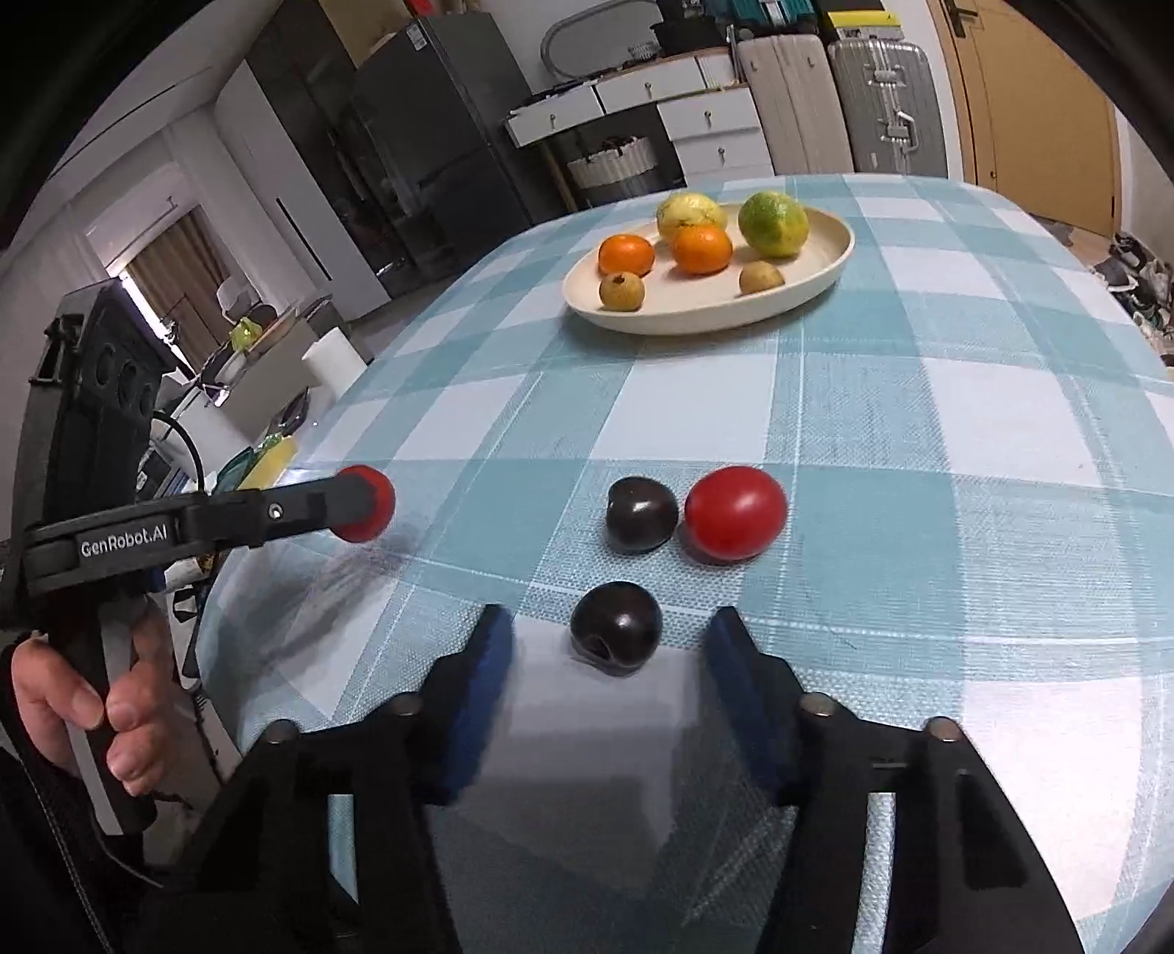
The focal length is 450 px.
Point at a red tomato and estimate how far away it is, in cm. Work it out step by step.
Pixel: (735, 511)
Opposite edges: (684, 513), (786, 513)
Apparent size = 786 - 684 = 102 px
Actual size ≈ 3.1 cm
Depth = focal length × actual size / apparent size = 450 × 3.1 / 102 = 13.7 cm
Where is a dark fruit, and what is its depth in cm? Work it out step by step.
Pixel: (642, 508)
Opposite edges: (642, 477), (642, 552)
Apparent size = 552 - 477 = 75 px
Actual size ≈ 2.5 cm
Depth = focal length × actual size / apparent size = 450 × 2.5 / 75 = 15.0 cm
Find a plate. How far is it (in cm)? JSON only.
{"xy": [662, 316], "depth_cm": 20.7}
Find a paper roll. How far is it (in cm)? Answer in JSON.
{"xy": [328, 359], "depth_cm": 53.6}
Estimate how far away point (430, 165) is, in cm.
153.1
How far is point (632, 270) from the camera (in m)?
0.292
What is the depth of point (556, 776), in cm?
11.7
